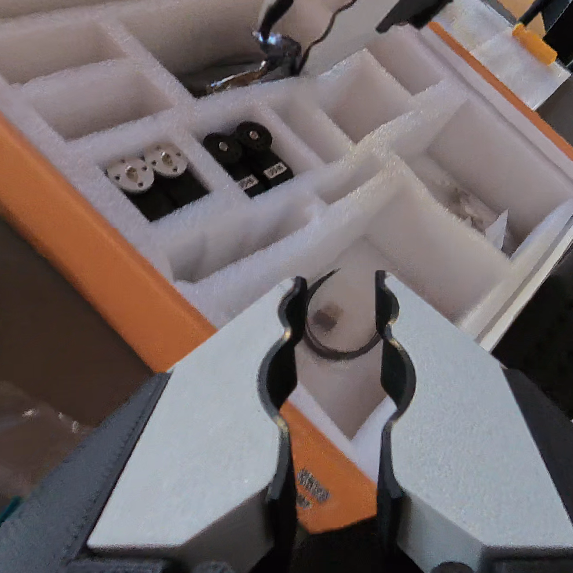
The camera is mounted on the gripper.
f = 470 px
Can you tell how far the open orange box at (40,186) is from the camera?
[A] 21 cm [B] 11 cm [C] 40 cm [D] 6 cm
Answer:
A
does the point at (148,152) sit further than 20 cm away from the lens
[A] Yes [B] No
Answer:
A
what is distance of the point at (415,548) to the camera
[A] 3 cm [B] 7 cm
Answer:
B
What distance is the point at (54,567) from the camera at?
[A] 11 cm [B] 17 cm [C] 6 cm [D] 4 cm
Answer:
C
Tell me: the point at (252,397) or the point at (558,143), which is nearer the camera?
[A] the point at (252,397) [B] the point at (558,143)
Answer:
A
